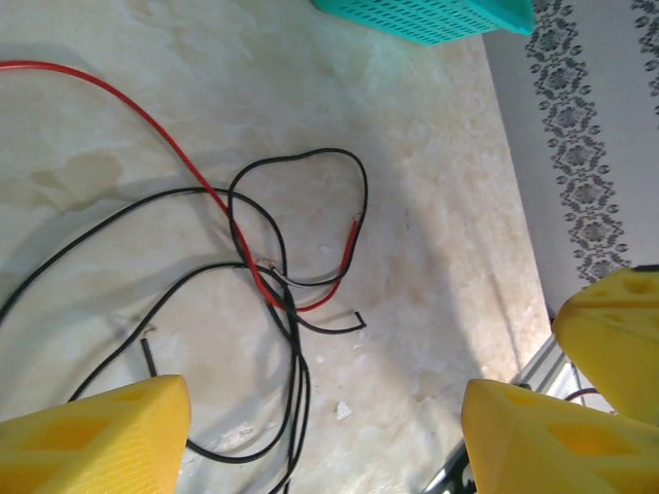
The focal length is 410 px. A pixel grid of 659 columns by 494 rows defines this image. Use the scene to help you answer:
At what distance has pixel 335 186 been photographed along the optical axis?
31.8cm

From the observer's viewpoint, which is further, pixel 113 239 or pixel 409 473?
pixel 409 473

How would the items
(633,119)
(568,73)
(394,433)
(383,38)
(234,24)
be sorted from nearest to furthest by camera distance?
1. (234,24)
2. (394,433)
3. (383,38)
4. (633,119)
5. (568,73)

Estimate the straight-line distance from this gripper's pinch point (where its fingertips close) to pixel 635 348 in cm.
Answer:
9.7

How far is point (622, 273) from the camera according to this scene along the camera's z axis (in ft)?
0.506

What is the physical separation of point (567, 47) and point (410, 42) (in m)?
0.315

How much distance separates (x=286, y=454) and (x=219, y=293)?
4.25 inches

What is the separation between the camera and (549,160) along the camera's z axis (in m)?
0.634

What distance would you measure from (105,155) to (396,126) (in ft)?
0.905

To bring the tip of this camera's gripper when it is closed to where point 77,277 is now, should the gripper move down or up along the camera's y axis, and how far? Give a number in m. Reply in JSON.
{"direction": "up", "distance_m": 0.022}

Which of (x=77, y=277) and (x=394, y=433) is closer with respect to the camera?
(x=77, y=277)

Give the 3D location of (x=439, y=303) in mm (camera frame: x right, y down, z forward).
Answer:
(115, 52, 399)

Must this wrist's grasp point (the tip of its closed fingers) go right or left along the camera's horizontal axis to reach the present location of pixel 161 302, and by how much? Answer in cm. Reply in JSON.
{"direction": "left", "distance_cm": 8.4}

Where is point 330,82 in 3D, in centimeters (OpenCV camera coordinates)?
(0.6, -13.8, 33.3)

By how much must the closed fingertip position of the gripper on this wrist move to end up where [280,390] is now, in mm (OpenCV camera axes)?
(-27, 53, 158)

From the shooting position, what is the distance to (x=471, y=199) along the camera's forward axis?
1.595 feet

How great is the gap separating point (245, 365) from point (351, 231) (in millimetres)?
136

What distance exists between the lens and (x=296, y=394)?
260mm

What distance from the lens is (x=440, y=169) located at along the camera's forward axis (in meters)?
0.442

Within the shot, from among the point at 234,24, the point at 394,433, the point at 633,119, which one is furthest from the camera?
the point at 633,119

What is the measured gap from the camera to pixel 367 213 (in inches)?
13.40

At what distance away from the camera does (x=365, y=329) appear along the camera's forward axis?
1.035ft

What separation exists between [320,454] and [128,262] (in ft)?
0.567

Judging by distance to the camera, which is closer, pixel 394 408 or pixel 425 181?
pixel 394 408

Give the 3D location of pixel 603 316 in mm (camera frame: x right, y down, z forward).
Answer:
(92, 22, 132)

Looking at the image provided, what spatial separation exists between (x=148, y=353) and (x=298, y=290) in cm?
10.6

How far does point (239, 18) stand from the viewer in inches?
10.82
